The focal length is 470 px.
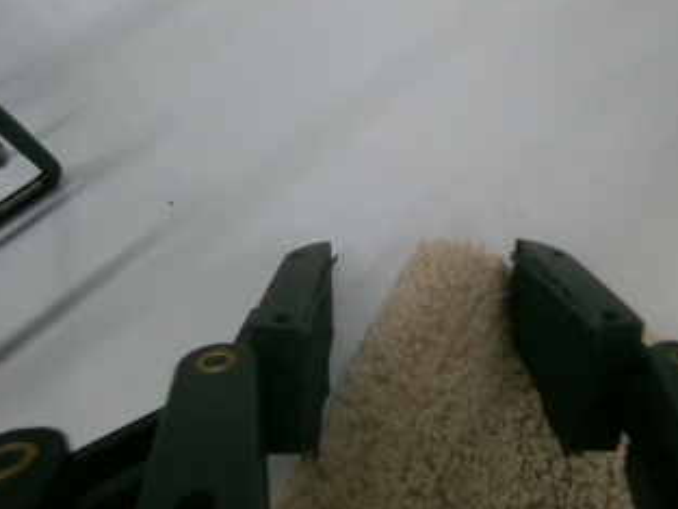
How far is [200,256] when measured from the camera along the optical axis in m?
0.112

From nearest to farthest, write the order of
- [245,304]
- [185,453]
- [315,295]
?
1. [185,453]
2. [315,295]
3. [245,304]

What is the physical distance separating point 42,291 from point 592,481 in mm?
120

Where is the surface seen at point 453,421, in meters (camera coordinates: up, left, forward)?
(-0.031, -0.022, 0.087)

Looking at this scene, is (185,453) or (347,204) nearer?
(185,453)

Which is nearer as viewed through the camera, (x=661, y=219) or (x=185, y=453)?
(x=185, y=453)

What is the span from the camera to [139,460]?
63mm

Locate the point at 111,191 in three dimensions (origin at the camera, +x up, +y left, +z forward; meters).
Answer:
(0.015, 0.054, 0.116)

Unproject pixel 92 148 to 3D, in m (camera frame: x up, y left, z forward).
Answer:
(0.026, 0.060, 0.119)

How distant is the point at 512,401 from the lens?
8.9cm

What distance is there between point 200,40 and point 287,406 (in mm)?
106

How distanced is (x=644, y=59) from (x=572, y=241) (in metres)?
0.070

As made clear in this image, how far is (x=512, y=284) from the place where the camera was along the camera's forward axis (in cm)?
9.5

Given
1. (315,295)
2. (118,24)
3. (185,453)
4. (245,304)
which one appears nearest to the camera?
(185,453)

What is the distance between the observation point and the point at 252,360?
66 millimetres

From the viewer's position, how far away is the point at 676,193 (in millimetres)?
125

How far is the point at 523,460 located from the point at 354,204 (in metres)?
0.068

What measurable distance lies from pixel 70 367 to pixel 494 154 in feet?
0.375

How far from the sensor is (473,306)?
96mm

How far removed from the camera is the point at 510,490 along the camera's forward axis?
83 mm

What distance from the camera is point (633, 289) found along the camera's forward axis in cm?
11.6

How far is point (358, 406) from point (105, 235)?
7.1cm
